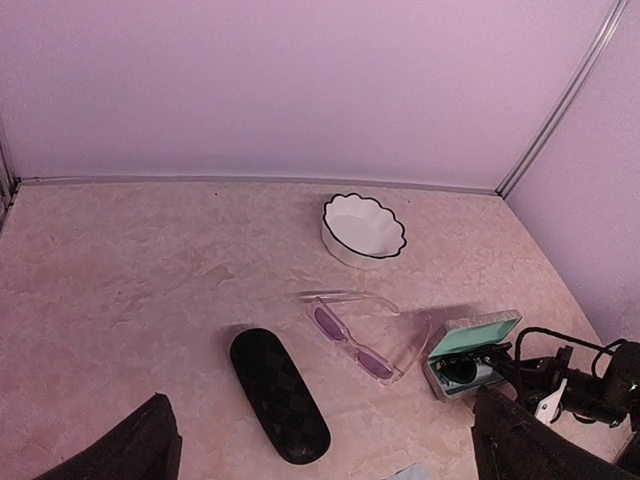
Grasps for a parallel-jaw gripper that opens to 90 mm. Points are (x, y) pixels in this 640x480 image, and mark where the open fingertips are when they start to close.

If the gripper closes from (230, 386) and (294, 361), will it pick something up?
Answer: Yes

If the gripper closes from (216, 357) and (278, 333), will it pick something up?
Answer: No

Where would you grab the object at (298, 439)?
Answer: [[249, 429], [314, 393]]

